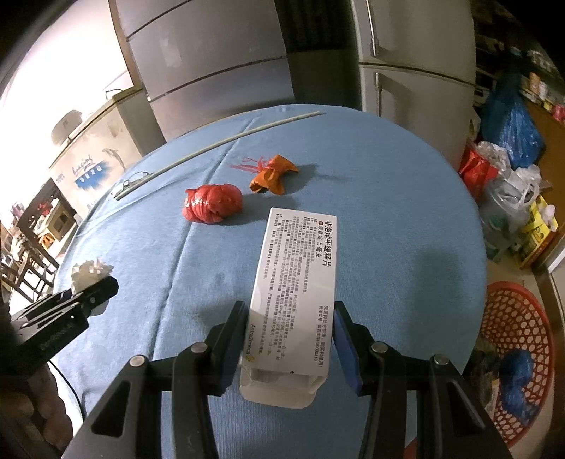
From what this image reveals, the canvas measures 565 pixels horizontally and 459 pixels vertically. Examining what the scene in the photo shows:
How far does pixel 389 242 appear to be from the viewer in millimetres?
206

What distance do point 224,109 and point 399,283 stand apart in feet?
2.56

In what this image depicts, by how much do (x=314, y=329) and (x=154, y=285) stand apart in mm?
212

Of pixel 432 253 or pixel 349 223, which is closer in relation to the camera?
pixel 432 253

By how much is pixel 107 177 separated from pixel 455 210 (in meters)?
1.49

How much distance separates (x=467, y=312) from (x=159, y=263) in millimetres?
348

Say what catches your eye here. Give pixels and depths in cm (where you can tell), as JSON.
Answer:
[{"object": "orange wrapper", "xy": [272, 175], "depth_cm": 27.6}, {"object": "red basket", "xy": [519, 353]}, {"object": "box", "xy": [297, 282], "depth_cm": 11.7}]

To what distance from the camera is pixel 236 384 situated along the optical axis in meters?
0.15

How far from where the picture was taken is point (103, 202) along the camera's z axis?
1.450ft

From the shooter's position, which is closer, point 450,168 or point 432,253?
point 432,253

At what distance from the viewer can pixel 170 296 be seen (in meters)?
0.21

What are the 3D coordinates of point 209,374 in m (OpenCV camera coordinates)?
(-0.027, 0.045, 0.066)

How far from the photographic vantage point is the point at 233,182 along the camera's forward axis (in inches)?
12.73

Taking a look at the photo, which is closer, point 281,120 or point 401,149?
point 401,149

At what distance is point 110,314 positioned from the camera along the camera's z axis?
21.0cm

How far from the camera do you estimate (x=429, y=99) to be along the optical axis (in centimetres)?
52.5

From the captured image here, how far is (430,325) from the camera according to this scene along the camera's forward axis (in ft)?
0.48

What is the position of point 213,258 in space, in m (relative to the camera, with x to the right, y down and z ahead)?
(-0.081, 0.011, 0.235)
